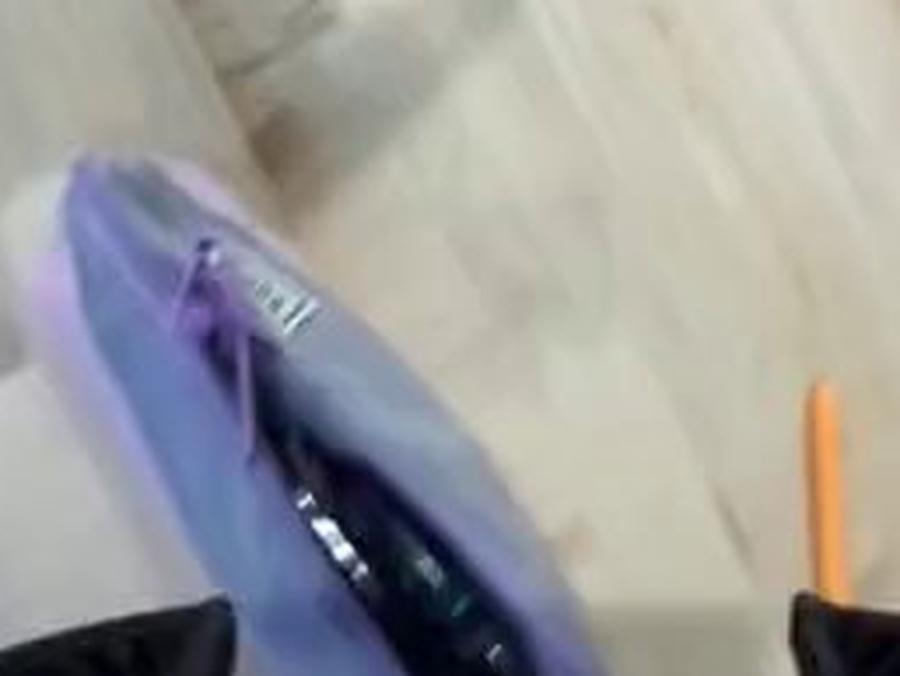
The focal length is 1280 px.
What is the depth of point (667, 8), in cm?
44.2
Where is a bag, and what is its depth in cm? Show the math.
Position in the image: (358, 534)
Edges: (196, 555), (423, 385)
Size in pixels = √((423 − 196)² + (555 − 385)²) = 284 px
True size ≈ 8.1 cm
Distance from the camera = focal length × true size ÷ size in pixels = 1280 × 8.1 ÷ 284 = 36.5 cm
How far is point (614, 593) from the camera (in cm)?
43.1
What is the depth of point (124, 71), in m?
0.420
